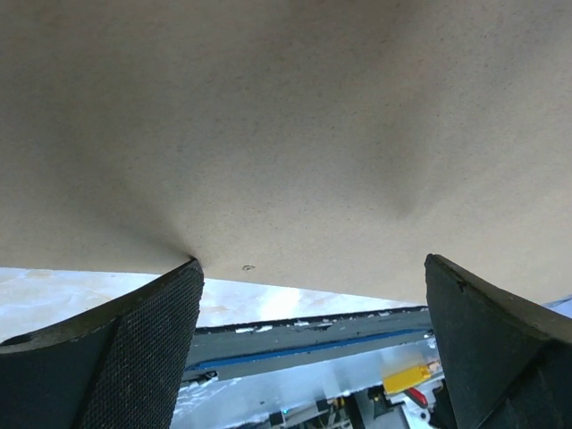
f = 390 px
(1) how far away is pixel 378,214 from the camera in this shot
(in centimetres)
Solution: The camera is 15.1cm from pixel 378,214.
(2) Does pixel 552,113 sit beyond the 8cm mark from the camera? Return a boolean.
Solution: true
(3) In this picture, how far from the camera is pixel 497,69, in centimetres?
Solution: I'd say 9.5cm.
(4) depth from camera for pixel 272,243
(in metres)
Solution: 0.149m from the camera.
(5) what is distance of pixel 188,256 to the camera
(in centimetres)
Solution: 14.0cm from the camera.
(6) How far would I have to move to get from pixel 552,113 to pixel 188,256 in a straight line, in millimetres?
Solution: Roughly 133mm in a straight line.
